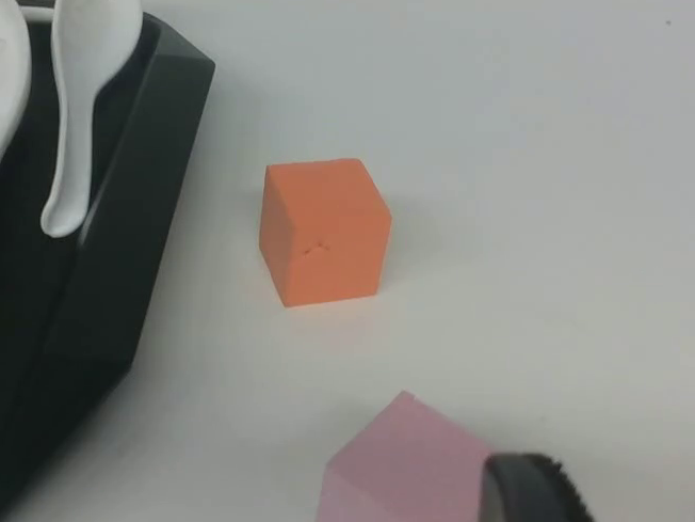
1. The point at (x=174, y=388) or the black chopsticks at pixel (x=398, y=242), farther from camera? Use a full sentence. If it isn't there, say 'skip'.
skip
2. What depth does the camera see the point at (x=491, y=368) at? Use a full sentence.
Measured from the camera, the point at (x=491, y=368) is 0.330 m away.
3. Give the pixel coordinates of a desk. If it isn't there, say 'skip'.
(x=603, y=106)
